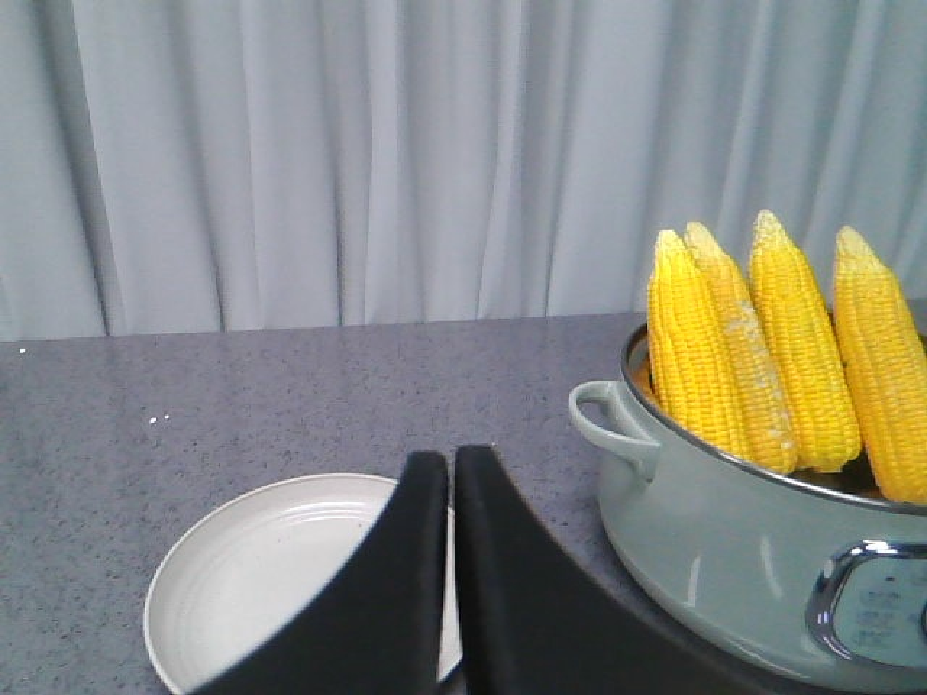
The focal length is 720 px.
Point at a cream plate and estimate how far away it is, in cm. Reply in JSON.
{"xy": [265, 550], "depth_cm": 46.7}
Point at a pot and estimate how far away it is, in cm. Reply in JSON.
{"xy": [797, 572], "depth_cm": 34.8}
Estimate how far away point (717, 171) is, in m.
0.81
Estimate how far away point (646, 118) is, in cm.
76.0
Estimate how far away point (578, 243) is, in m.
0.81
